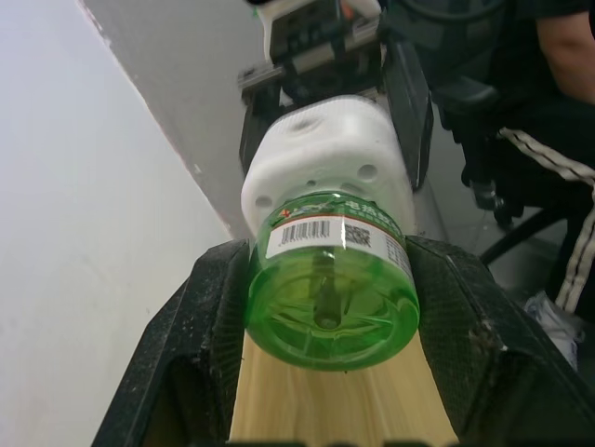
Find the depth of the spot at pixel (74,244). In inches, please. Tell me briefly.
About 14in from the camera.
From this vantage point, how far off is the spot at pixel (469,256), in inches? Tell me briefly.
About 3in.
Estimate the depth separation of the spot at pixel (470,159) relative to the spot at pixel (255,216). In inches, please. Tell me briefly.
Roughly 30in.
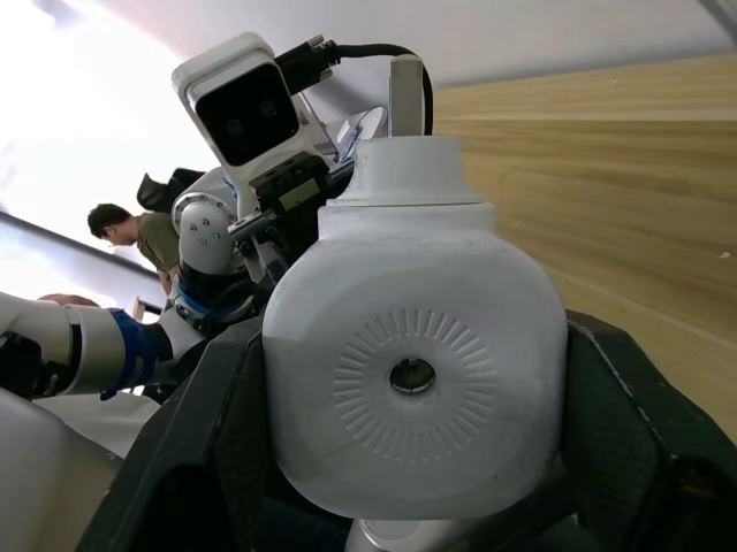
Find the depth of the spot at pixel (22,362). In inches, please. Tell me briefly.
About 11in from the camera.
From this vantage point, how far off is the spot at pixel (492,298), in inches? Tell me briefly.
About 3in.
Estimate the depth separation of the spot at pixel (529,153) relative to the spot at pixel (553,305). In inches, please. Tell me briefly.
Roughly 16in.
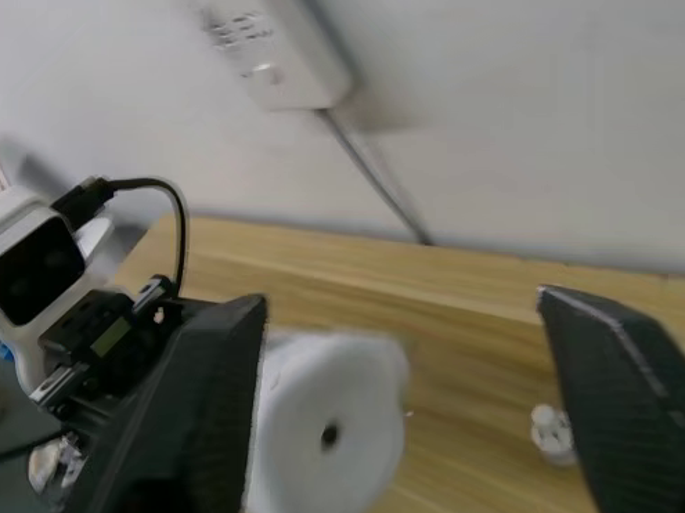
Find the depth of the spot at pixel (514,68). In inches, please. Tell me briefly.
About 11in from the camera.
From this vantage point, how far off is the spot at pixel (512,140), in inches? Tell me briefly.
About 13in.
